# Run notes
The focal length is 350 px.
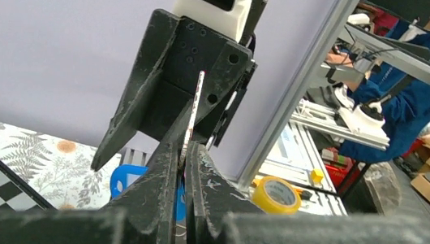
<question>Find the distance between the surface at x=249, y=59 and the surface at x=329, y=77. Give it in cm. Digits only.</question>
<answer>65.6</answer>
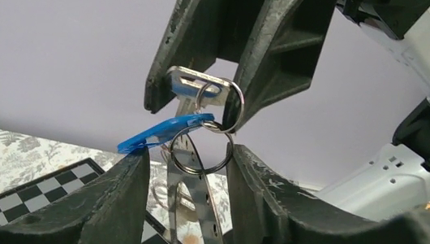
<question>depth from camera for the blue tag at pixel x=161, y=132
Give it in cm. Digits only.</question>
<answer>12.3</answer>
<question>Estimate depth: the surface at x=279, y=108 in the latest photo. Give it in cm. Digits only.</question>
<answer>68.0</answer>
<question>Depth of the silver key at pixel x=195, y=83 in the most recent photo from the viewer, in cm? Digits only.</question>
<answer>11.9</answer>
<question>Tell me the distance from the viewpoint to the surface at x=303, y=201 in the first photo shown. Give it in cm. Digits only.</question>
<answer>91.8</answer>
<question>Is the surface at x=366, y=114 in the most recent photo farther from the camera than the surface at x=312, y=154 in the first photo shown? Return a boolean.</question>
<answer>false</answer>
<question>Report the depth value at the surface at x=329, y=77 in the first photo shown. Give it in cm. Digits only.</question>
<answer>85.4</answer>
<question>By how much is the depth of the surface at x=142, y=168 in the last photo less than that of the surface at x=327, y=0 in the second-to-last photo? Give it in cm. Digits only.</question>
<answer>52.8</answer>
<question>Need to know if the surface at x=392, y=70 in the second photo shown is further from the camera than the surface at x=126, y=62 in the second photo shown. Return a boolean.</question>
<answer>false</answer>
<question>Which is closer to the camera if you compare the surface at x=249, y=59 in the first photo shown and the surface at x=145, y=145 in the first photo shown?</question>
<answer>surface at x=249, y=59 in the first photo shown</answer>
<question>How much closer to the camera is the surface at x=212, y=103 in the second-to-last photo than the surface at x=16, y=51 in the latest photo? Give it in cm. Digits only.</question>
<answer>51.2</answer>
